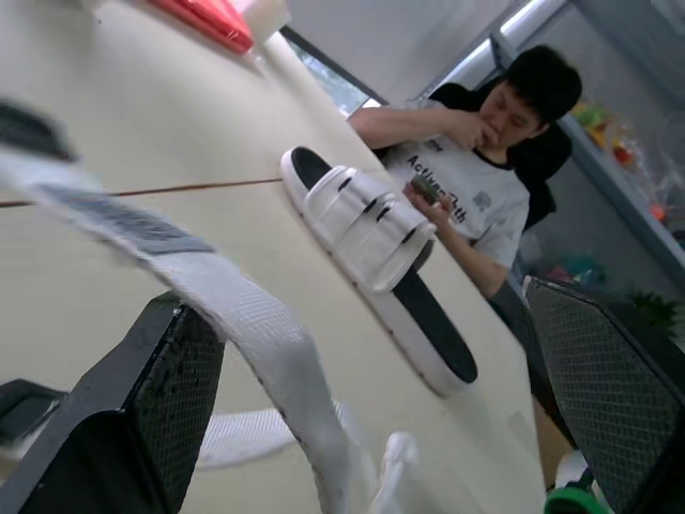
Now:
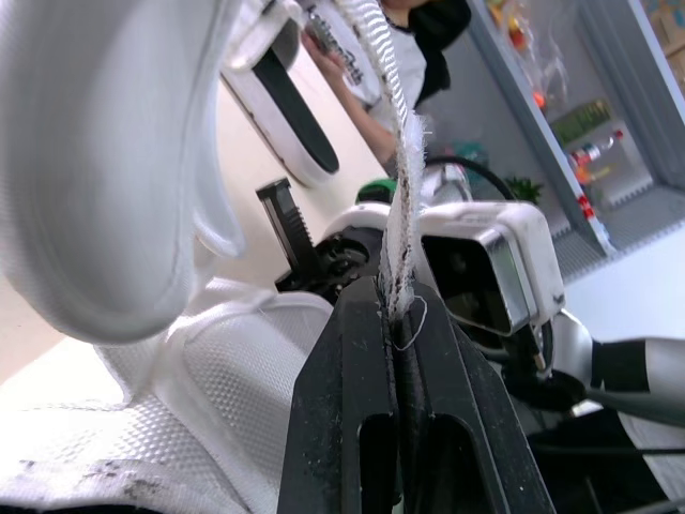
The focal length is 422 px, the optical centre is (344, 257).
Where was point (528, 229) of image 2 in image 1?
out of view
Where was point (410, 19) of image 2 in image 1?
[508, 155]
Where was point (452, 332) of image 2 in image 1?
on the gripper
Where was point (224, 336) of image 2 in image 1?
out of view
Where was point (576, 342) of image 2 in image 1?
out of view
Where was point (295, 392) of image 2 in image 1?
on the gripper
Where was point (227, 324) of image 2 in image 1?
out of view
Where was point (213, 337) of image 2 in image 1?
out of view
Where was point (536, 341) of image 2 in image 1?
out of view
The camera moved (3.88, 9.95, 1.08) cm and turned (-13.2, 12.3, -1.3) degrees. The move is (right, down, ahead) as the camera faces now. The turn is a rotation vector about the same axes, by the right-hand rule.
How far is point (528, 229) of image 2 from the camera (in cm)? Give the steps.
Match in image 1: out of view, so can't triangulate
Depth by eye ≈ 13.7 cm
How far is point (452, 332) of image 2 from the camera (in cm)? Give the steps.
Match in image 1: it moves with the camera, so can't triangulate
Depth by eye ≈ 7.0 cm
